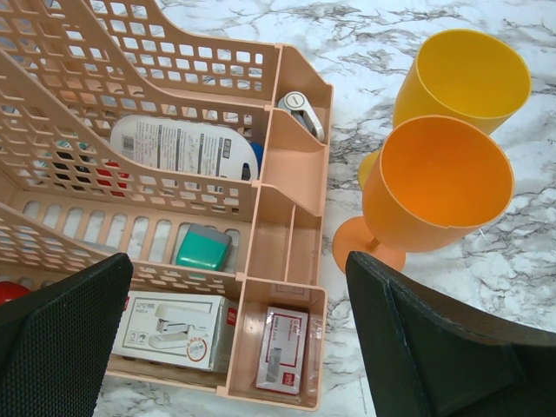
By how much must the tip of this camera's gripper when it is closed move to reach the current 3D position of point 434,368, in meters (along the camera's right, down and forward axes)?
(0.049, 0.014, -0.067)

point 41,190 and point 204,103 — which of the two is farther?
point 41,190

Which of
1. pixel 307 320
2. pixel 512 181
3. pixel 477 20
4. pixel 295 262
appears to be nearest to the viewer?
pixel 512 181

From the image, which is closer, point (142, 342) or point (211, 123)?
point (142, 342)

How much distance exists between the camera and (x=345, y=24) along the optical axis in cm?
52.9

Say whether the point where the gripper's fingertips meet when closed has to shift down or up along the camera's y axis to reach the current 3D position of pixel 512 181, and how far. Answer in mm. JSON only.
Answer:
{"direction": "up", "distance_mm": 37}

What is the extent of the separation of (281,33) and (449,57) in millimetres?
273

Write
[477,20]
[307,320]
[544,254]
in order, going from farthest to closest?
[477,20] → [544,254] → [307,320]

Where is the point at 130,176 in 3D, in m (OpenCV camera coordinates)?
(-0.136, -0.029, 0.338)

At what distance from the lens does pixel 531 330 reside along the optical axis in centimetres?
7.7

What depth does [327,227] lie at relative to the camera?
40.0 cm

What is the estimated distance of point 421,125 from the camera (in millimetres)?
261

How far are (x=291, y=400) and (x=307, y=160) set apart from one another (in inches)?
8.96

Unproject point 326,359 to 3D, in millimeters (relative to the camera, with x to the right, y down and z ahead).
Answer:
(44, 138, 345)

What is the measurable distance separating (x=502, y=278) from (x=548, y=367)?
1.287ft

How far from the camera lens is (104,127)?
0.403 meters

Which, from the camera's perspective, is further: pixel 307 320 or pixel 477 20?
pixel 477 20

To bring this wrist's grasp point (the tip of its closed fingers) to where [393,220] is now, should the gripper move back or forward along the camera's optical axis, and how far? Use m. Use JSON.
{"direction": "forward", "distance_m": 0.096}

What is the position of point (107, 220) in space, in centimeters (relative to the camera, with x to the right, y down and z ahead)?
(-17.8, 1.2, 38.1)

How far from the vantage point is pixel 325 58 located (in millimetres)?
500

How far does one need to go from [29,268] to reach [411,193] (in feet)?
1.190

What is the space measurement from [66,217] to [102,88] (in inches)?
5.48

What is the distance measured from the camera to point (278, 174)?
0.388 m

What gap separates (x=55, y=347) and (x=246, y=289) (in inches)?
8.13

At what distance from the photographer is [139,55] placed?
411 millimetres

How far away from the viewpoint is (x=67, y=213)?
38.1cm

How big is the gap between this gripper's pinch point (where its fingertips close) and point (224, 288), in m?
0.172
